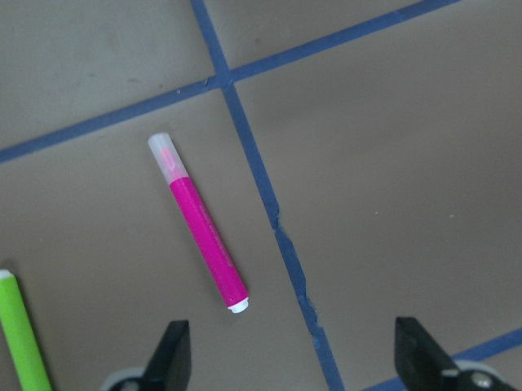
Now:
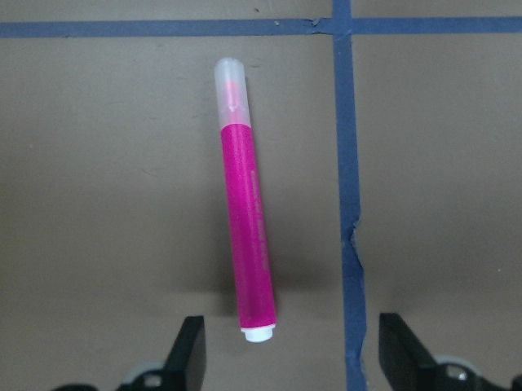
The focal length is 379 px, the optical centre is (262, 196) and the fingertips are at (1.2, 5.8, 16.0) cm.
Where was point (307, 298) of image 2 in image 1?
[262, 273]
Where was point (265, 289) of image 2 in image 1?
[235, 278]
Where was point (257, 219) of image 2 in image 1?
[214, 236]
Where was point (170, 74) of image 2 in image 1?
[118, 155]
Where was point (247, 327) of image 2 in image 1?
[231, 305]
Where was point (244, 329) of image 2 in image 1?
[229, 307]
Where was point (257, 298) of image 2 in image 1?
[232, 285]
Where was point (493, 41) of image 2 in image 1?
[331, 55]
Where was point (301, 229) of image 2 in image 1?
[245, 230]
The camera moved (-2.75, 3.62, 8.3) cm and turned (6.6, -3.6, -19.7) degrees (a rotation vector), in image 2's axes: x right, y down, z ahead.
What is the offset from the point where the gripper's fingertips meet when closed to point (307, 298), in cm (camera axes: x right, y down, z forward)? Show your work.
Match in image 1: (262, 273)
Lens distortion: small
Without the rotation = (262, 273) rotated by (-6.6, 3.6, 19.7) degrees = (251, 318)
Disparity in x = 251 - 307 = -56 px
Pixels from centre = 251 - 262 = -11 px
Depth = (focal length * move right - pixels from centre * move ahead) / disparity = (379 * (-2.75) - (-11) * 8.3) / (-56) = (-1042.25 - (-91.3)) / (-56) = -950.95 / (-56) = 17.0 cm
Right of the camera = (x - centre x) * depth / focal length = (307 - 262) * 17.0 / 379 = 2.0 cm
Down from the camera = (y - centre y) * depth / focal length = (298 - 196) * 17.0 / 379 = 4.6 cm
Offset = (right, down, depth) - fingertips = (2.0, 4.6, 17.0) - (1.2, 5.8, 16.0) = (0.8, -1.2, 1.0) cm
Between the fingers? maybe
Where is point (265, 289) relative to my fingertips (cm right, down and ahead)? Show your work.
Match in image 1: (235, 278)
Lens distortion: small
Without the rotation = (235, 278) rotated by (-6.6, 3.6, 19.7) degrees = (224, 313)
Disparity in x = 224 - 265 = -41 px
Pixels from centre = 224 - 262 = -38 px
Depth = (focal length * move right - pixels from centre * move ahead) / disparity = (379 * (-2.75) - (-38) * 8.3) / (-41) = (-1042.25 - (-315.4)) / (-41) = -726.85 / (-41) = 17.7 cm
Right of the camera = (x - centre x) * depth / focal length = (265 - 262) * 17.7 / 379 = 0.1 cm
Down from the camera = (y - centre y) * depth / focal length = (289 - 196) * 17.7 / 379 = 4.3 cm
Offset = (right, down, depth) - fingertips = (0.1, 4.3, 17.7) - (1.2, 5.8, 16.0) = (-1.1, -1.5, 1.7) cm
Between the fingers? no
